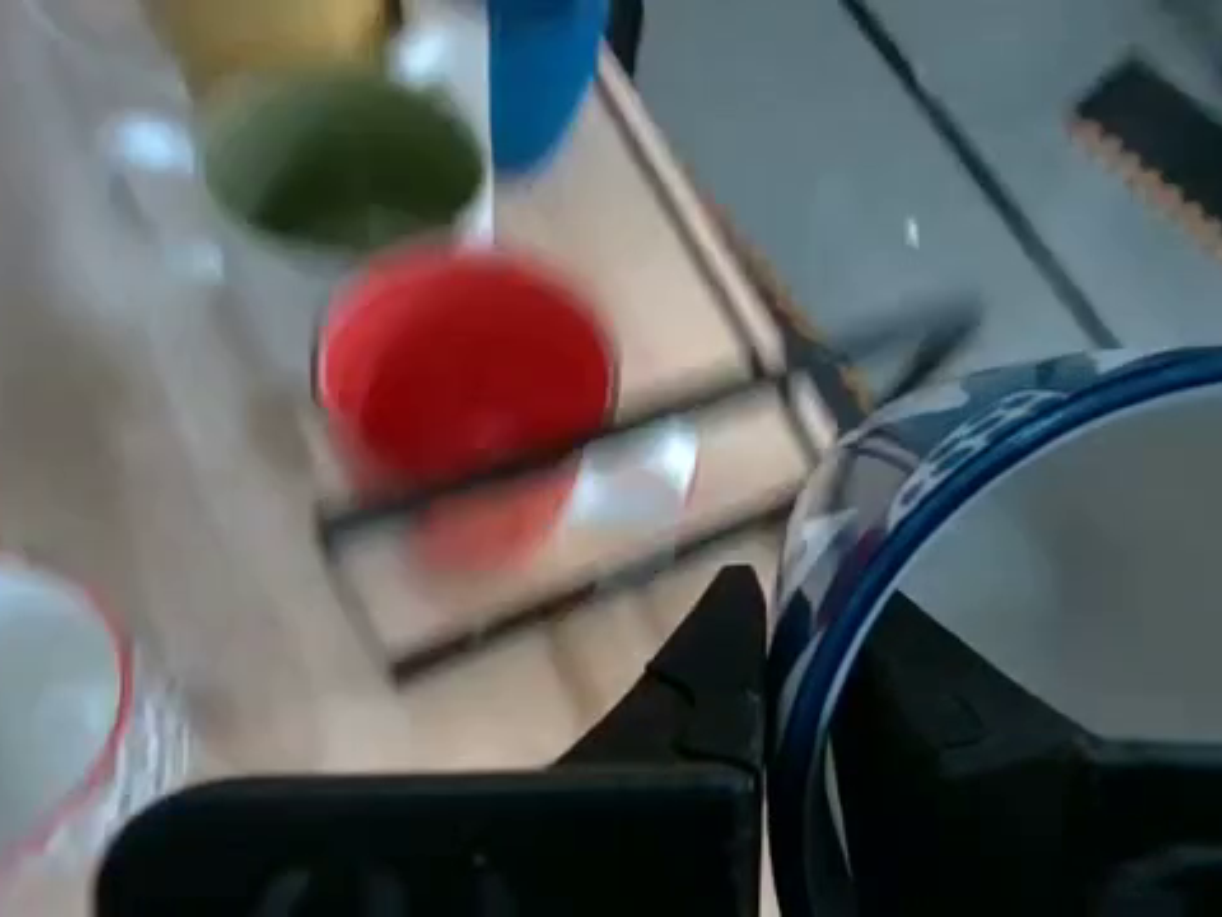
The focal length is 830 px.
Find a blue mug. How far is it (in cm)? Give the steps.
Position in the image: (548, 64)
Opposite edges: (490, 87), (586, 87)
Size in the image = 586 - 490 = 96 px
Actual size ~ 4.3 cm
Distance = focal length * actual size / size in the image = 830 * 4.3 / 96 = 37.2 cm
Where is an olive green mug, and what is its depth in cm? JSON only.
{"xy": [342, 159], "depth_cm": 33.3}
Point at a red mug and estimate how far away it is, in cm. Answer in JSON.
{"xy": [469, 370], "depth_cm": 26.9}
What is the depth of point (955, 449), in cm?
8.3
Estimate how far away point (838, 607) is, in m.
0.076
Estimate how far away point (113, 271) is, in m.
0.382
